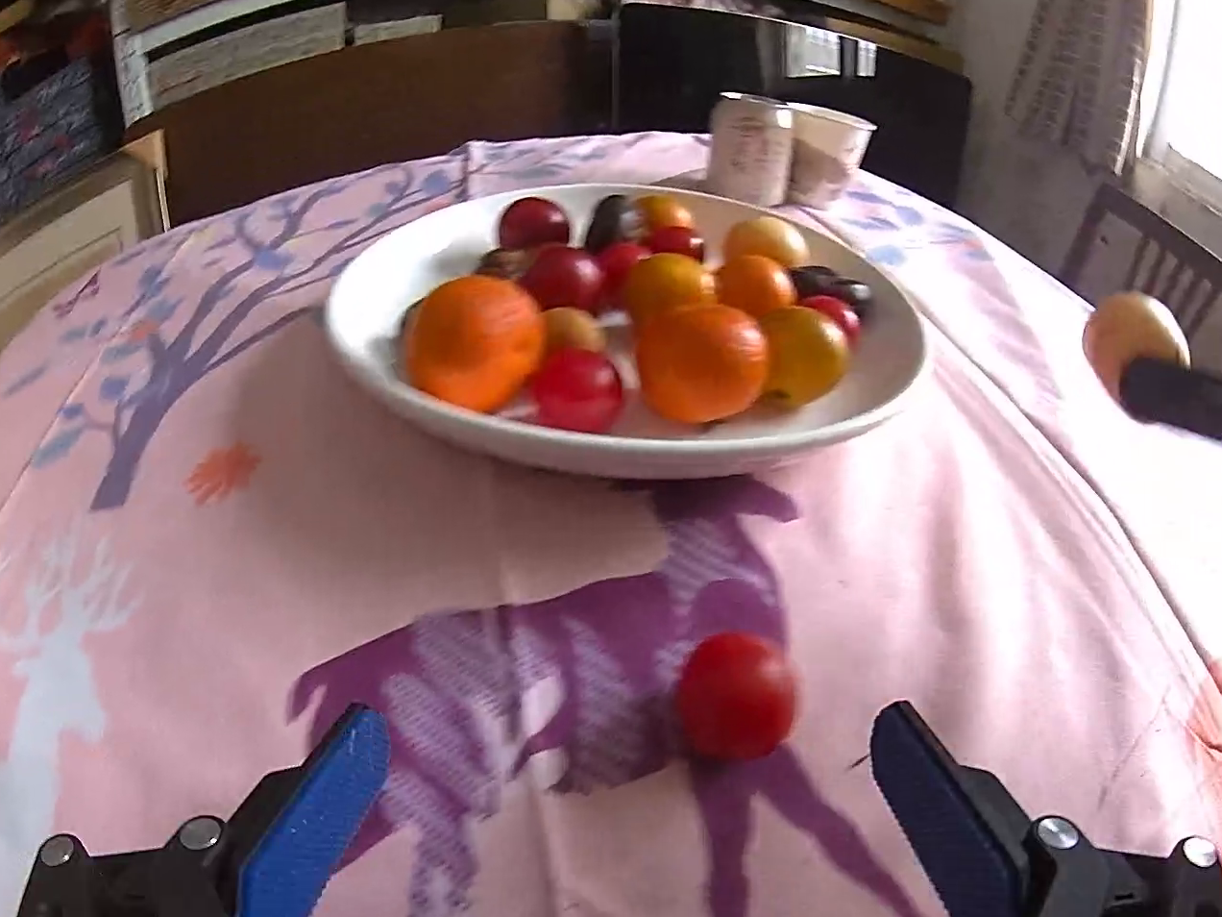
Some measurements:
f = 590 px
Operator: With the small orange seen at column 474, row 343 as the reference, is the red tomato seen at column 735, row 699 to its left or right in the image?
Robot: Right
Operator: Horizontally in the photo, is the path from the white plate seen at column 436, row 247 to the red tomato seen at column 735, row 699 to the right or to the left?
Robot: Right
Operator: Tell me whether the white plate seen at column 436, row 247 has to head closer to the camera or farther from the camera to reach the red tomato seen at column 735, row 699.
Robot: Closer
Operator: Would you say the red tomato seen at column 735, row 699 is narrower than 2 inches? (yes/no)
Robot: Yes
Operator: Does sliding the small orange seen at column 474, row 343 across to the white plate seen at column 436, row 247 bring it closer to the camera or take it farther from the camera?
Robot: Farther
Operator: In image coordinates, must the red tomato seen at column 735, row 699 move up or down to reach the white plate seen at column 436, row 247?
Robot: Up
